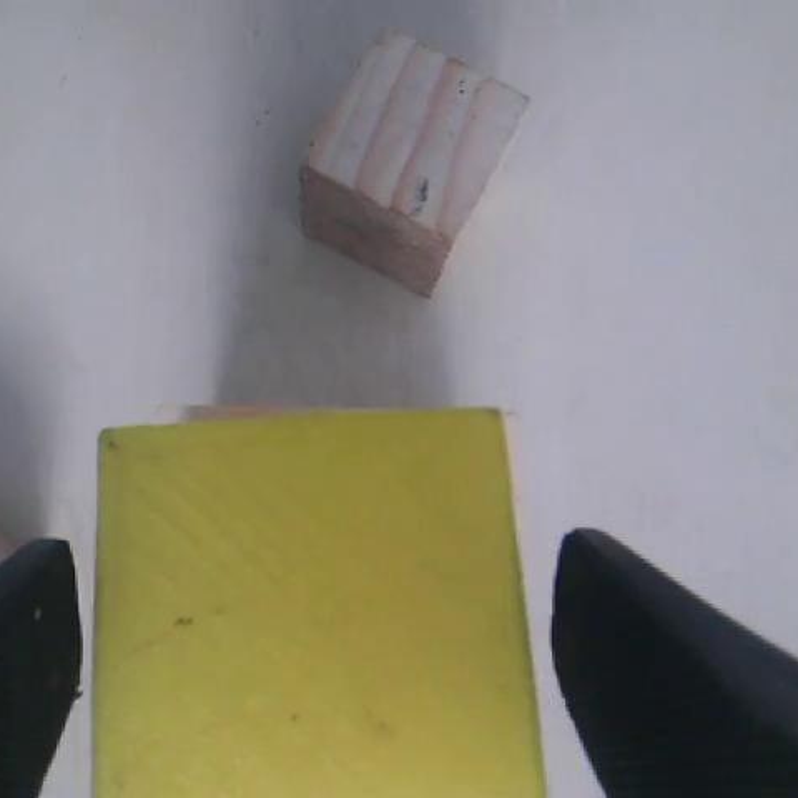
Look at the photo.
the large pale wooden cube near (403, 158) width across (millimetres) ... 50
